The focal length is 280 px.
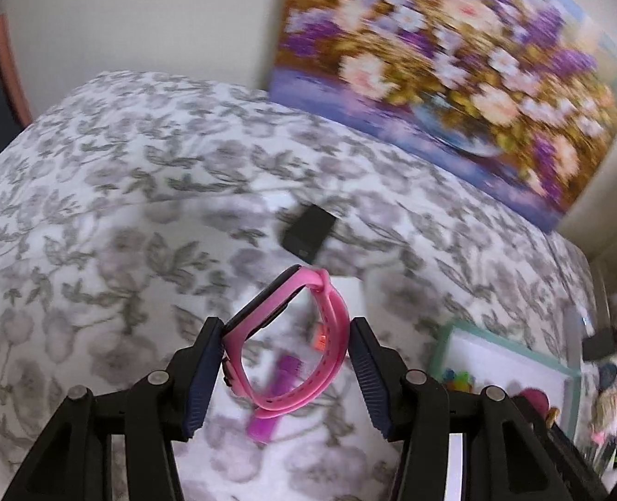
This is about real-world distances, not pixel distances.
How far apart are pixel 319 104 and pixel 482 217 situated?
0.314 metres

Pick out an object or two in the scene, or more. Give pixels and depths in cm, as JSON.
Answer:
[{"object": "pink watch", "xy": [290, 345], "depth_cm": 24.3}, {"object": "flowered cloth", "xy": [100, 193], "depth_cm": 28.8}]

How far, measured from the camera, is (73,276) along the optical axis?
227mm

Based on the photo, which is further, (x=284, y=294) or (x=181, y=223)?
(x=181, y=223)

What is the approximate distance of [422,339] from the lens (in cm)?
26.6

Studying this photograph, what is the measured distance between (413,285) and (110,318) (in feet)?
1.031

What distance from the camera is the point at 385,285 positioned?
290mm

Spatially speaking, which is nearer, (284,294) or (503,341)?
(284,294)

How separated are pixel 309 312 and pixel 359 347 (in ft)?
0.539

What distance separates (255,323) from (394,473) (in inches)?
8.60

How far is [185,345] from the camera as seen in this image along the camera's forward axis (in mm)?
224

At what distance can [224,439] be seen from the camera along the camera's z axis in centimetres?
18.9

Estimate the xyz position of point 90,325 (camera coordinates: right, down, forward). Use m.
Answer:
(-0.211, 0.074, 0.209)

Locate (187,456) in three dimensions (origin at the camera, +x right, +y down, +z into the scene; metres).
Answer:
(-0.096, 0.172, 0.174)

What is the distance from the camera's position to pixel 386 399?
7.0 cm

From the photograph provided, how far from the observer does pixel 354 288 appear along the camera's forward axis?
0.256m

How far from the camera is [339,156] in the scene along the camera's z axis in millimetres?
385

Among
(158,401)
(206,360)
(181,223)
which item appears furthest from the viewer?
(181,223)
